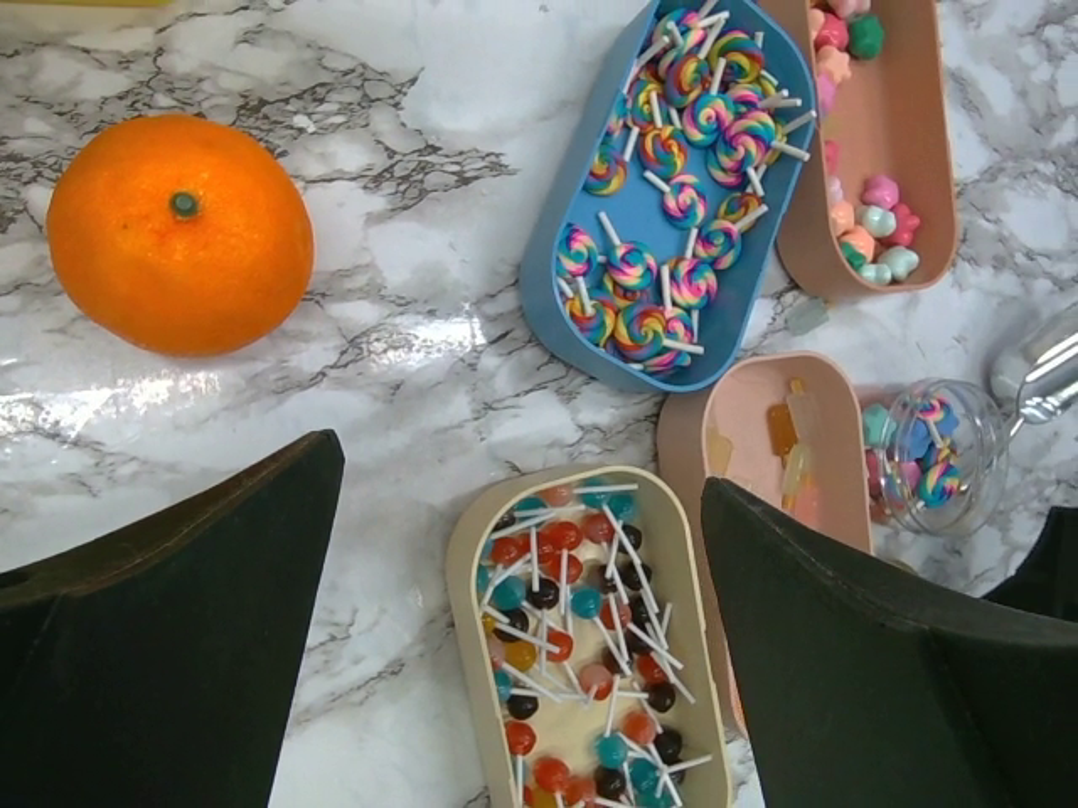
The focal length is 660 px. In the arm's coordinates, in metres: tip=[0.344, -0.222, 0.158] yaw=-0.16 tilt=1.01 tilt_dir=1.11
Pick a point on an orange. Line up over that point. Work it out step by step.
Orange: pixel (179, 233)
Going straight down, the gripper lands at: (385, 477)
Gap right in the image ≈ -0.074 m
Gap up in the image ≈ 0.072 m
Image right, in the arm's axes = (cos(yaw), sin(yaw)) = (cos(-0.16), sin(-0.16)) = (0.987, -0.159)
Image up, in the arm's axes = (-sin(yaw), cos(yaw)) = (0.159, 0.987)
Move = gap right × image right + gap up × image up = -0.074 × (0.987, -0.159) + 0.072 × (0.159, 0.987) = (-0.062, 0.083) m
Target = tip + move = (0.344, -0.222) + (-0.062, 0.083) = (0.282, -0.139) m
Length of the move = √((-0.062)² + 0.083²) = 0.104 m
Already lined up (within 0.02 m)? 0.104 ≥ 0.02, so no
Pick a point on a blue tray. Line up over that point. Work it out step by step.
Blue tray: pixel (666, 202)
Going straight down, the gripper lands at: (385, 477)
Gap right in the image ≈ 0.132 m
Gap up in the image ≈ 0.133 m
Image right, in the arm's axes = (cos(yaw), sin(yaw)) = (cos(-0.16), sin(-0.16)) = (0.987, -0.159)
Image up, in the arm's axes = (-sin(yaw), cos(yaw)) = (0.159, 0.987)
Move = gap right × image right + gap up × image up = 0.132 × (0.987, -0.159) + 0.133 × (0.159, 0.987) = (0.151, 0.110) m
Target = tip + move = (0.344, -0.222) + (0.151, 0.110) = (0.495, -0.112) m
Length of the move = √(0.151² + 0.110²) = 0.187 m
Already lined up (within 0.02 m)? 0.187 ≥ 0.02, so no
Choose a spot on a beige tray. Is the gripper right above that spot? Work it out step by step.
Beige tray: pixel (590, 640)
Going straight down, the gripper lands at: (385, 477)
Gap right in the image ≈ 0.094 m
Gap up in the image ≈ -0.077 m
Image right, in the arm's axes = (cos(yaw), sin(yaw)) = (cos(-0.16), sin(-0.16)) = (0.987, -0.159)
Image up, in the arm's axes = (-sin(yaw), cos(yaw)) = (0.159, 0.987)
Move = gap right × image right + gap up × image up = 0.094 × (0.987, -0.159) + (-0.077) × (0.159, 0.987) = (0.081, -0.091) m
Target = tip + move = (0.344, -0.222) + (0.081, -0.091) = (0.425, -0.313) m
Length of the move = √(0.081² + (-0.091)²) = 0.122 m
Lined up (within 0.02 m)? 0.122 ≥ 0.02, so no
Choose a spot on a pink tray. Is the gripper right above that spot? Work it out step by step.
Pink tray: pixel (876, 137)
Going straight down, the gripper lands at: (385, 477)
Gap right in the image ≈ 0.286 m
Gap up in the image ≈ 0.199 m
Image right, in the arm's axes = (cos(yaw), sin(yaw)) = (cos(-0.16), sin(-0.16)) = (0.987, -0.159)
Image up, in the arm's axes = (-sin(yaw), cos(yaw)) = (0.159, 0.987)
Move = gap right × image right + gap up × image up = 0.286 × (0.987, -0.159) + 0.199 × (0.159, 0.987) = (0.314, 0.151) m
Target = tip + move = (0.344, -0.222) + (0.314, 0.151) = (0.658, -0.071) m
Length of the move = √(0.314² + 0.151²) = 0.348 m
Lined up (within 0.02 m)? 0.348 ≥ 0.02, so no
